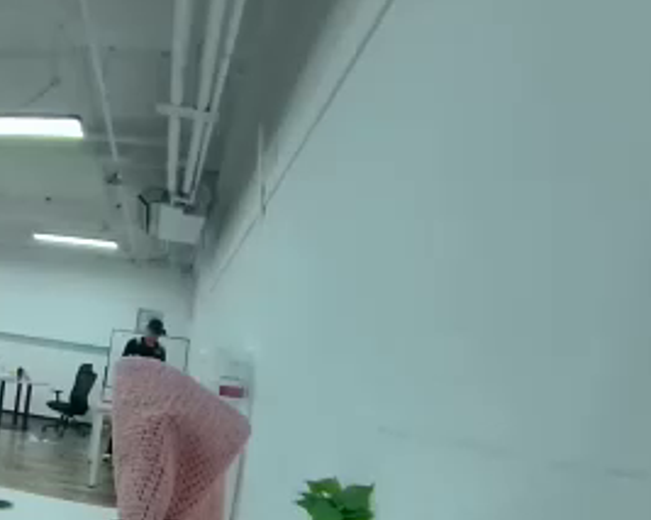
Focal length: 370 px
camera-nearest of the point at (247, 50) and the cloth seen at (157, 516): cloth seen at (157, 516)
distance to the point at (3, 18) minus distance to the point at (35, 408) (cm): -166
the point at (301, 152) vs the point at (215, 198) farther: point at (215, 198)
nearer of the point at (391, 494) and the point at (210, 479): point at (210, 479)
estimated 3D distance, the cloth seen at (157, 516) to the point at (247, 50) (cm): 301
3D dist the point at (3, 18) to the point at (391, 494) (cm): 347
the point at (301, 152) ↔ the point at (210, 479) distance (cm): 170
